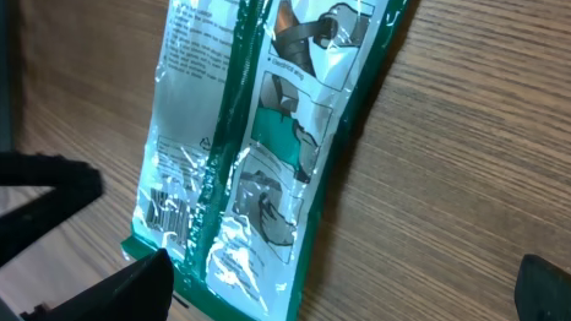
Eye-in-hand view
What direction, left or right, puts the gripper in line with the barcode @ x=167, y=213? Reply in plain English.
The lateral correction needed for the barcode @ x=167, y=213 is to the left.

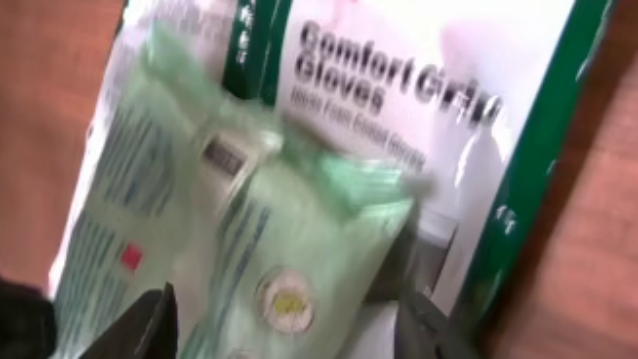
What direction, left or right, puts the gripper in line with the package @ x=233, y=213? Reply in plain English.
The lateral correction needed for the package @ x=233, y=213 is to the left.

